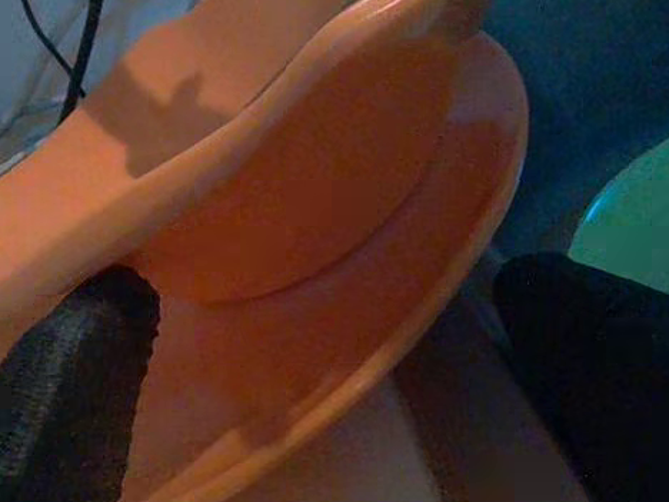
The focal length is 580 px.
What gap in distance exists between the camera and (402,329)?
9.9 cm

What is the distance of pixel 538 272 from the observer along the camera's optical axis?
93 millimetres

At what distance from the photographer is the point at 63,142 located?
8.16 inches

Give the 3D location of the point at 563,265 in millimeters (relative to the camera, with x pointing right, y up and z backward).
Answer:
(35, -2, -92)

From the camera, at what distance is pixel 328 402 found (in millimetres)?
99

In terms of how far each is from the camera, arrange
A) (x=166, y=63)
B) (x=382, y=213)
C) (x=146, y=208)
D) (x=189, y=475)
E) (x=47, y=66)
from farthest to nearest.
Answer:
(x=47, y=66), (x=166, y=63), (x=382, y=213), (x=189, y=475), (x=146, y=208)

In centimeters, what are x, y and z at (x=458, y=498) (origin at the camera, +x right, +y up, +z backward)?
(2.0, -4.1, -9.7)

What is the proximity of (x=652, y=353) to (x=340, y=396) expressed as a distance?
4.8 centimetres

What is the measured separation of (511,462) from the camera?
0.097m

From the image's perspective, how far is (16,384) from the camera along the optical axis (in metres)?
0.064

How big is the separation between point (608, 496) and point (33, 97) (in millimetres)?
404

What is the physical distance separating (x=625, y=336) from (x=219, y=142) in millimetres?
55

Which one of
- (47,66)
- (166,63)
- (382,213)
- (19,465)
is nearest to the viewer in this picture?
(19,465)

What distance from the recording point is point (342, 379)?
0.327ft

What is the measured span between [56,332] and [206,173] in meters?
0.028

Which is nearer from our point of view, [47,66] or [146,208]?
[146,208]

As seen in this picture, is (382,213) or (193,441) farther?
(382,213)

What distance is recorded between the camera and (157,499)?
3.84 inches

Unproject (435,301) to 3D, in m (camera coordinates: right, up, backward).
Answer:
(0.017, -0.009, -0.101)

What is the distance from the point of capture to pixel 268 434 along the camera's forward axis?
99 mm

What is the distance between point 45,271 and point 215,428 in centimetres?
4.5
